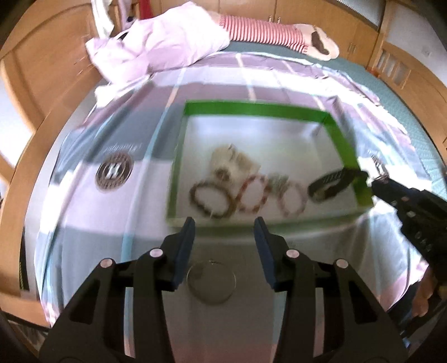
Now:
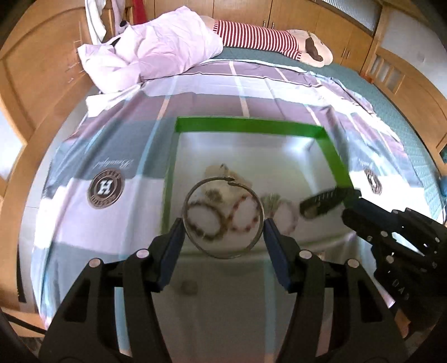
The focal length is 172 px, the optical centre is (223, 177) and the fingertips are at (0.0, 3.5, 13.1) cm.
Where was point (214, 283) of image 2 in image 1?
[220, 264]
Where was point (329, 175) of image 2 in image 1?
[336, 158]
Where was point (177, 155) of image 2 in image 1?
[186, 138]
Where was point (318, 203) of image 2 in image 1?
[326, 186]
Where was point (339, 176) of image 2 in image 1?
[347, 158]
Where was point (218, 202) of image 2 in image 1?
[226, 181]
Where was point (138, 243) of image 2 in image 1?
[145, 226]
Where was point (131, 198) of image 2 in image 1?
[138, 180]
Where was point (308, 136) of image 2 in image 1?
[315, 121]
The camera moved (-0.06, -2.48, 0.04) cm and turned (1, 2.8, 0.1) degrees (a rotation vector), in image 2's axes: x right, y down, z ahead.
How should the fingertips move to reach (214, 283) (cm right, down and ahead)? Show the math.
Match in image 1: (220, 264)
Lens distortion: too large to triangulate
Depth by eye ≈ 19.5 cm
Right of the camera ≈ -1.2 cm
Down from the camera ≈ 13.8 cm
From the fingertips = (right, down, depth) − fingertips = (-1.2, 13.8, 19.5) − (0.0, 3.5, 13.1) = (-1.2, 10.3, 6.4) cm
Is that point where the fingertips would close? no
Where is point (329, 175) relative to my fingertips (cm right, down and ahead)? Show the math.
Match in image 1: (336, 158)
Lens distortion: too large to triangulate
Depth by eye ≈ 27.2 cm
Right of the camera ≈ 19.3 cm
Down from the camera ≈ -0.5 cm
From the fingertips = (right, down, depth) − fingertips = (19.3, -0.5, 27.2) − (0.0, 3.5, 13.1) = (19.3, -4.0, 14.1) cm
Is that point where the fingertips would close? no
